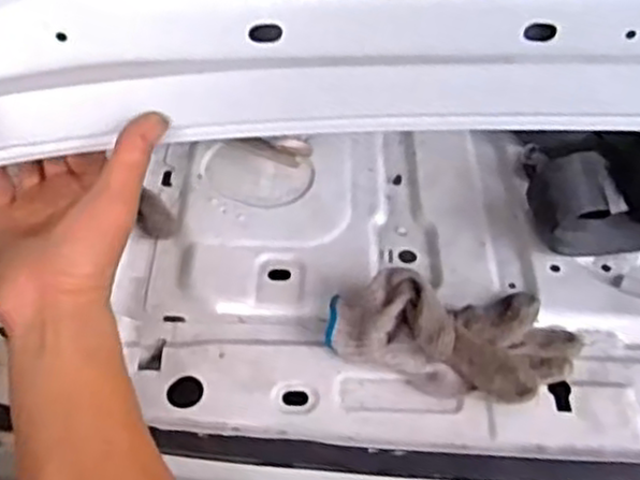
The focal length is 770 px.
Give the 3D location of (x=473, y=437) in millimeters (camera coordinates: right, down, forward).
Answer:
(97, 125, 491)

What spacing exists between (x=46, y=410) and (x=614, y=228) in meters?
0.469

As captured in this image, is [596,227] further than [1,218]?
Yes

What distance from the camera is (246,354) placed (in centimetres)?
52.5

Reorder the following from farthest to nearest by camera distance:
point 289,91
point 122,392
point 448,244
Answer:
point 448,244 > point 289,91 > point 122,392

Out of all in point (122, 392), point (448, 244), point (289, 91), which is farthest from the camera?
point (448, 244)

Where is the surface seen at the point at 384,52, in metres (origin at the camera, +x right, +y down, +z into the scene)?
(0.035, -0.102, 0.418)

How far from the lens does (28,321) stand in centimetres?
42.6

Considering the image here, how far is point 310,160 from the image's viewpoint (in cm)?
64.7

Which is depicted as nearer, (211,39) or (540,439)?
(211,39)

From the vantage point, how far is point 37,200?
1.582ft

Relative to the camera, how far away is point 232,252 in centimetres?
58.2

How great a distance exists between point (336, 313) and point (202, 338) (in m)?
0.097

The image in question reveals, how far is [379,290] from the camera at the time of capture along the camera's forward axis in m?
0.516

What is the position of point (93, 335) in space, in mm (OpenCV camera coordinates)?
(-125, 53, 426)

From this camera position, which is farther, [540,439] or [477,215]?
[477,215]

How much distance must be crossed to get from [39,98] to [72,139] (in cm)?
3.1

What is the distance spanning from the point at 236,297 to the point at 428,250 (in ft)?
0.501

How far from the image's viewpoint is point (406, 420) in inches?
19.66

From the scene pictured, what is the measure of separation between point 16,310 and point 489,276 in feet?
1.083

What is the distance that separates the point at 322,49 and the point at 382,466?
9.70 inches

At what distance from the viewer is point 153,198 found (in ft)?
1.916

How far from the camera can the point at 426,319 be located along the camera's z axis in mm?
494
